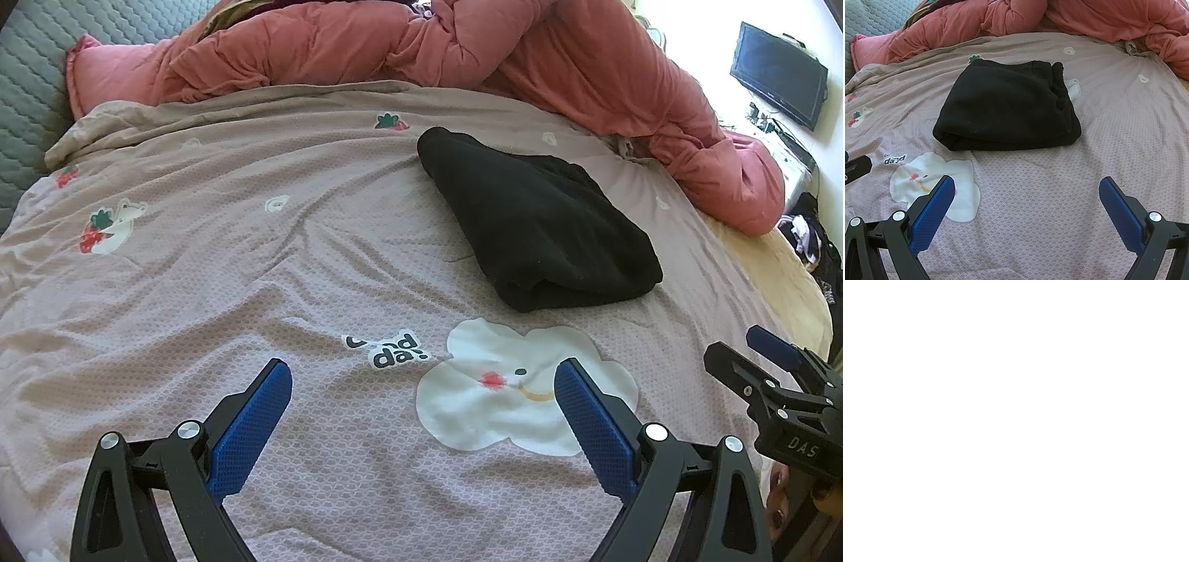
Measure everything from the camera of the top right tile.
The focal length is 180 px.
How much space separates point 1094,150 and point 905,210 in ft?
0.813

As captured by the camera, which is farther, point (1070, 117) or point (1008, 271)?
point (1070, 117)

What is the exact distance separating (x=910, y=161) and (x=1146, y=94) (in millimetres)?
445

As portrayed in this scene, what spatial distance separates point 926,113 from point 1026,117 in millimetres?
234

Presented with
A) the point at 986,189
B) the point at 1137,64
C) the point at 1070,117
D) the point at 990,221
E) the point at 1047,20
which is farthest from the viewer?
the point at 1047,20

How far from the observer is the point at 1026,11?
1.545 ft

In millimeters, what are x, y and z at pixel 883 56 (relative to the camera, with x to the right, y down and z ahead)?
(-638, -373, 601)

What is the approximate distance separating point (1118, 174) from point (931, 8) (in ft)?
2.768

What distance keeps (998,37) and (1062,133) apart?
0.486 meters

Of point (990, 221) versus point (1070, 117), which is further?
point (1070, 117)

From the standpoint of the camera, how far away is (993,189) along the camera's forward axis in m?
0.192

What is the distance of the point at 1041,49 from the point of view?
0.493 m

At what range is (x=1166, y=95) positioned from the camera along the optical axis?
10.81 inches

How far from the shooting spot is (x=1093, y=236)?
135 mm

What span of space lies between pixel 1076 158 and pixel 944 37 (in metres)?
0.618

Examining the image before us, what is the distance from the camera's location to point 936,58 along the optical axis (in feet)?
1.830

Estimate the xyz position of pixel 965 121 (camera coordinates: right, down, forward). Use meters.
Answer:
(-0.067, -0.023, 0.227)

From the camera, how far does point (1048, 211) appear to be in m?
0.166

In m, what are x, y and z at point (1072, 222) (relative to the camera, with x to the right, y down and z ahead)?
(0.052, 0.080, 0.153)

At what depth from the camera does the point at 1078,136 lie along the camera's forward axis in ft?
0.746

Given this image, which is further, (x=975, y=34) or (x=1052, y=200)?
(x=975, y=34)

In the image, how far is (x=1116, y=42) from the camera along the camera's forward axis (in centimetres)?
47.1

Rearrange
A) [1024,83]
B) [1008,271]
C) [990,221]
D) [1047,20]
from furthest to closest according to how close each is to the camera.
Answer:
[1047,20] > [1024,83] > [990,221] > [1008,271]
